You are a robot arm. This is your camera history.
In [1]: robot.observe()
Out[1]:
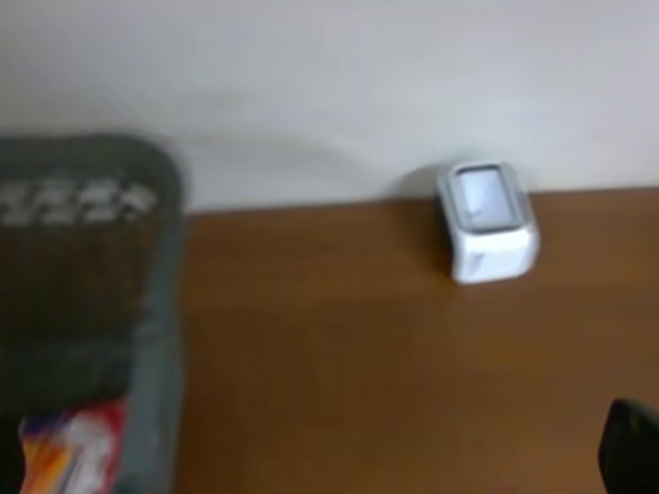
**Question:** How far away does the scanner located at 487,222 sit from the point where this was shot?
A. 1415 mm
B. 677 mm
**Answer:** B.

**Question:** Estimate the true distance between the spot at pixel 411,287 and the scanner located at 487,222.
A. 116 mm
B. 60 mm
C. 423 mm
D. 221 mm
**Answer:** A.

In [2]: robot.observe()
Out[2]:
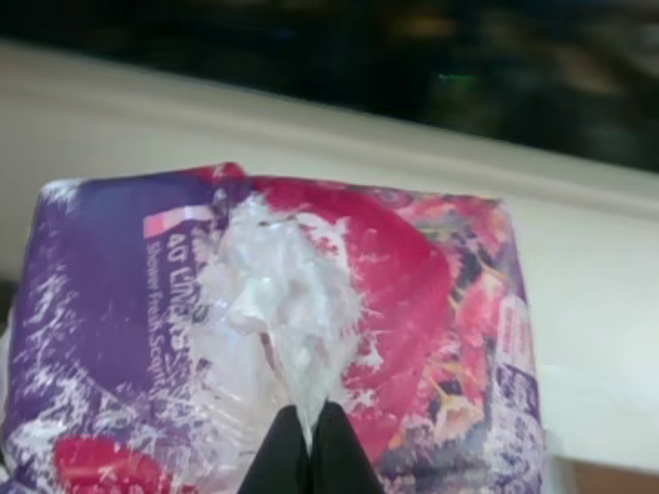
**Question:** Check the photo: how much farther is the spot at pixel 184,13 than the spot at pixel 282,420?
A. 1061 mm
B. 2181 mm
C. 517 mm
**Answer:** C.

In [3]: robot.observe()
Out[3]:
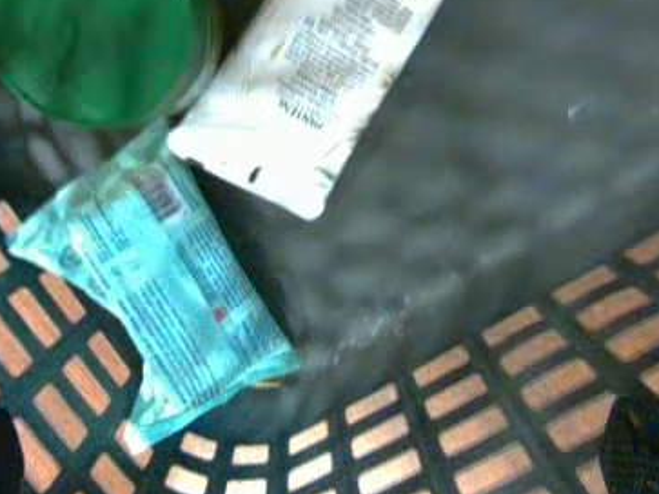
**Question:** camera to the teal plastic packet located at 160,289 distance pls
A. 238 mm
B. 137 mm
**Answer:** A.

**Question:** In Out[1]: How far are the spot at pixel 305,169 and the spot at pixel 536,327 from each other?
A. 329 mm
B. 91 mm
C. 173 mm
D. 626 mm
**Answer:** A.

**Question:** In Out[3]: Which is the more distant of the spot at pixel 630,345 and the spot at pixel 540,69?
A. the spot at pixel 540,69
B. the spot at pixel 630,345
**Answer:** A.

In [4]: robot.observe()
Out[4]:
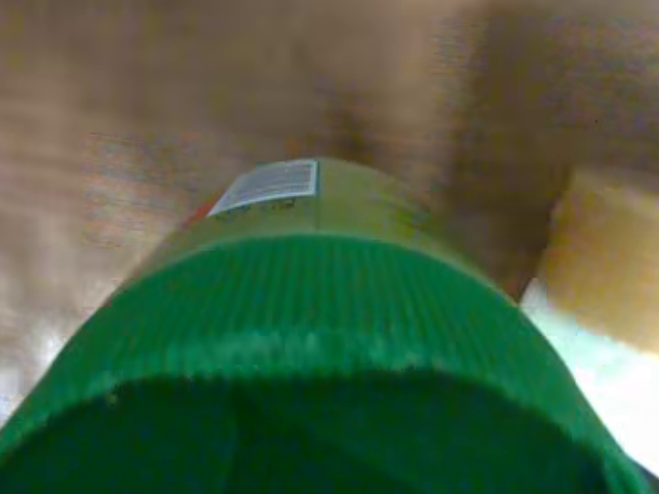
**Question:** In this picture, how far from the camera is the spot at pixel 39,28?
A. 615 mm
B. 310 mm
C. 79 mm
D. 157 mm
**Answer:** D.

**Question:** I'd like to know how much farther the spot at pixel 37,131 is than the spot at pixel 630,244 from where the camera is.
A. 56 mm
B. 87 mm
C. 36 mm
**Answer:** A.

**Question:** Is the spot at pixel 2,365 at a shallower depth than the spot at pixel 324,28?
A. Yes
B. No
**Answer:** B.

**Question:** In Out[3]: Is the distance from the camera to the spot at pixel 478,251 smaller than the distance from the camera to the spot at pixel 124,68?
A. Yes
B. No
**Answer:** B.

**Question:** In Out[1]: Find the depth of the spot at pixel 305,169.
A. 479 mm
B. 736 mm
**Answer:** B.

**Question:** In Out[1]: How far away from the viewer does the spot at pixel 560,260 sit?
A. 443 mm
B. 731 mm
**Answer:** B.

